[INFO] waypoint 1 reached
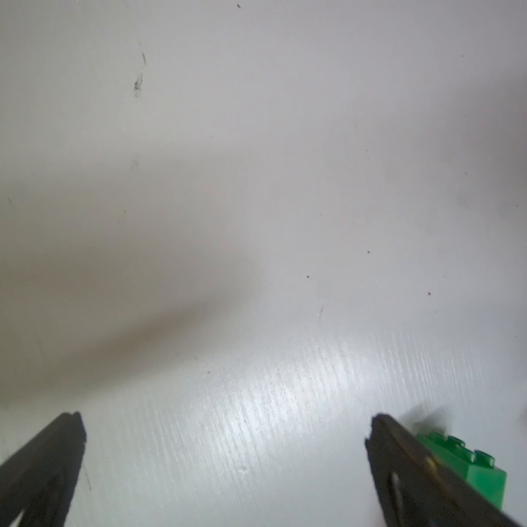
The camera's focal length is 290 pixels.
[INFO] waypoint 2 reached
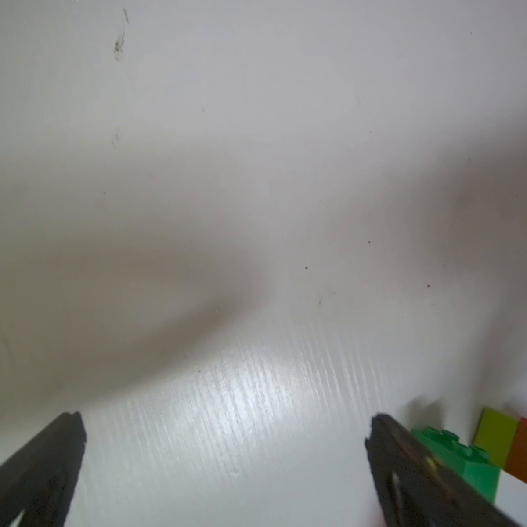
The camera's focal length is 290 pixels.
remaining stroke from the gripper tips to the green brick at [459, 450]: 38 millimeters.
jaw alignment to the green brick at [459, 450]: 129 millimeters right, 72 millimeters down.
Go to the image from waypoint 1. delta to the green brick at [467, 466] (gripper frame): 132 millimeters right, 77 millimeters down, 34 millimeters forward.
